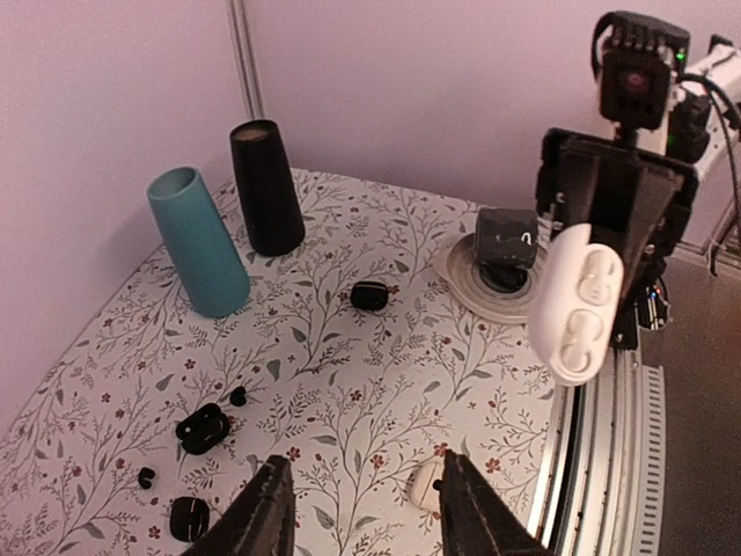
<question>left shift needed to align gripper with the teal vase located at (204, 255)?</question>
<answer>yes</answer>
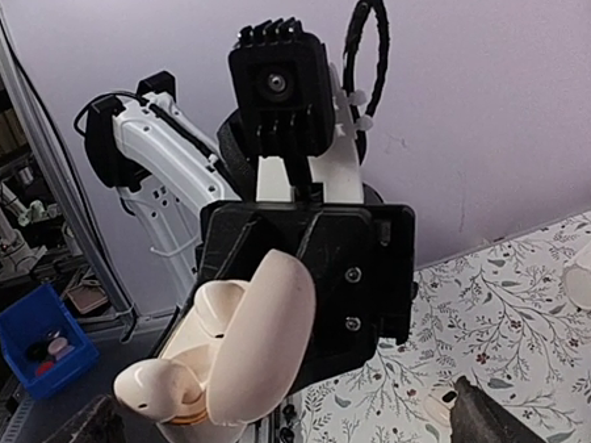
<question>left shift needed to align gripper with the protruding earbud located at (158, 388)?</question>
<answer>yes</answer>
